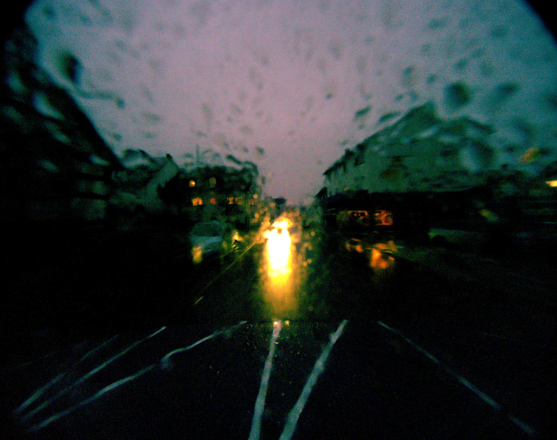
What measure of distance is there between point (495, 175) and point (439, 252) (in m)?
50.3

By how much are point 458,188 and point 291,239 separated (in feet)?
58.3

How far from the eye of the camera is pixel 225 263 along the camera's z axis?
7751mm

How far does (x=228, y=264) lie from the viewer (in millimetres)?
7474

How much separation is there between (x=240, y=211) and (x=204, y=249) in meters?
26.7

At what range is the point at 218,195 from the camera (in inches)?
1302

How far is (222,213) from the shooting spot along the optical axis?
2829cm

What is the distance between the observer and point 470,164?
751 inches

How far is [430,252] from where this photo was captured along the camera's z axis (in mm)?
8373

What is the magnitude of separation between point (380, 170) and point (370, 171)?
1.00 m

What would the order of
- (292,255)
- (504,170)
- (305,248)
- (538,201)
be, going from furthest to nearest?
(504,170) → (538,201) → (305,248) → (292,255)

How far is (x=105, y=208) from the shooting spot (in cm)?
777

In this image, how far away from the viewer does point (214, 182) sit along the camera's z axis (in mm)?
34840

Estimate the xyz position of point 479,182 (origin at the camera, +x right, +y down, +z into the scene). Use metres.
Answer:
(19.48, -3.83, 19.03)

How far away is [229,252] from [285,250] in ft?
12.2

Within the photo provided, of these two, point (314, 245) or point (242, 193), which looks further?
point (242, 193)

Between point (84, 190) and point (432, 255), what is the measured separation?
13340 mm

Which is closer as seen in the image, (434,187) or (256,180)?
(434,187)

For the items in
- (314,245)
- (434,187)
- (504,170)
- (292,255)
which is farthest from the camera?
(504,170)

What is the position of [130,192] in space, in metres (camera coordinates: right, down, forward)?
(-24.13, -4.74, 31.67)

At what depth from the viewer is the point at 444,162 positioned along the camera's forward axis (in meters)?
19.4

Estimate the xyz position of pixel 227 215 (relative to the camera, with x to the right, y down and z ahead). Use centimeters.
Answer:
(-882, -118, 3300)

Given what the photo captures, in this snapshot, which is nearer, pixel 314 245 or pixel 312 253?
pixel 312 253
